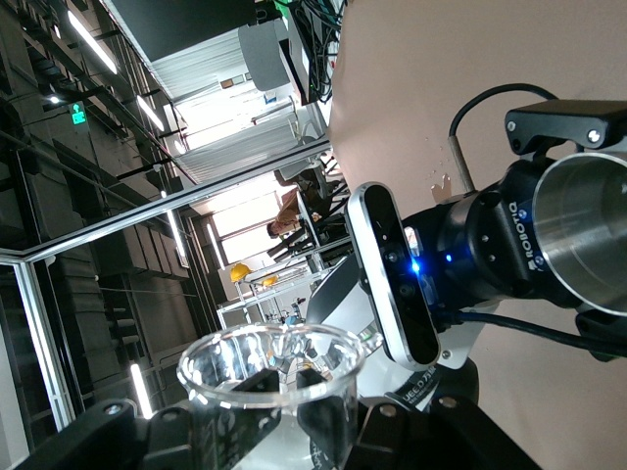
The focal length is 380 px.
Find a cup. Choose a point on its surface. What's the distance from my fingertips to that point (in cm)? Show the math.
Where the fingertips would meet: pixel (290, 374), depth ~ 16.4 cm
Cup: pixel (286, 423), depth ~ 10.3 cm
Forward = object depth - fingertip depth = 10.3 - 16.4 = -6.1 cm
Right of the fingertips ~ 0.3 cm
Down from the fingertips ~ -0.9 cm
Straight-line distance = sqrt(forward**2 + right**2 + down**2) = sqrt((-6.1)**2 + 0.3**2 + (-0.9)**2) = 6.2 cm
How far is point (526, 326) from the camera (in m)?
0.208
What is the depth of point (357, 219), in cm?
21.7
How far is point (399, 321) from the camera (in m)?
0.202
